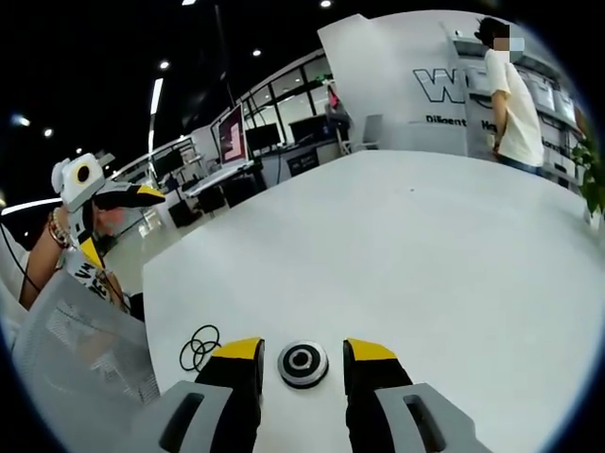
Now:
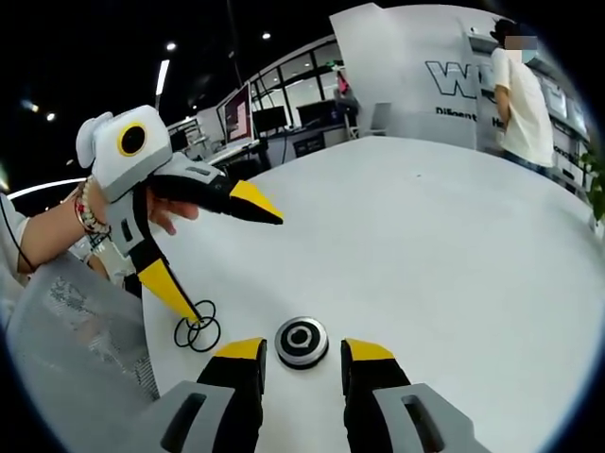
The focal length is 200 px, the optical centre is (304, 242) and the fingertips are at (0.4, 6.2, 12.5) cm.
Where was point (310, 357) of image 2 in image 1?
[311, 377]
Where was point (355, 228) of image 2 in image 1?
[351, 247]
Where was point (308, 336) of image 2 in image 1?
[309, 358]
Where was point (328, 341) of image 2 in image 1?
[328, 360]
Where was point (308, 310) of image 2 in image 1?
[307, 332]
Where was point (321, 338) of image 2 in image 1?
[322, 359]
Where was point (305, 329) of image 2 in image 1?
[306, 352]
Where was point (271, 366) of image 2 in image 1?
[274, 386]
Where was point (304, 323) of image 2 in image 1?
[305, 346]
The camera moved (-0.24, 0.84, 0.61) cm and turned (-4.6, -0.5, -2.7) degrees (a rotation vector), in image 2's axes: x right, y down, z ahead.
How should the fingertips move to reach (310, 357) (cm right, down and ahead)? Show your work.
Match in image 1: (311, 377)
Lens distortion: too large to triangulate
Estimated depth ≈ 12.9 cm
Right of the camera ≈ 0.4 cm
Down from the camera ≈ 8.4 cm
Offset = (right, down, depth) - fingertips = (0.4, 8.4, 12.9) - (0.4, 6.2, 12.5) = (0.0, 2.2, 0.4) cm
Would the fingertips close on that exact spot? no
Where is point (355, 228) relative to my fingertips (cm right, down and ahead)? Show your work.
Match in image 1: (351, 247)
Lens distortion: small
Without the rotation = (351, 247) rotated by (4.6, 0.5, 2.7) degrees = (353, 233)
Parallax in y = 233 - 228 = 5 px, too small to triangulate
Estimated depth ≈ 27.6 cm
Right of the camera ≈ 7.3 cm
Down from the camera ≈ -2.0 cm
Offset = (right, down, depth) - fingertips = (7.3, -2.0, 27.6) - (0.4, 6.2, 12.5) = (6.9, -8.2, 15.1) cm
Would the fingertips close on that exact spot? no
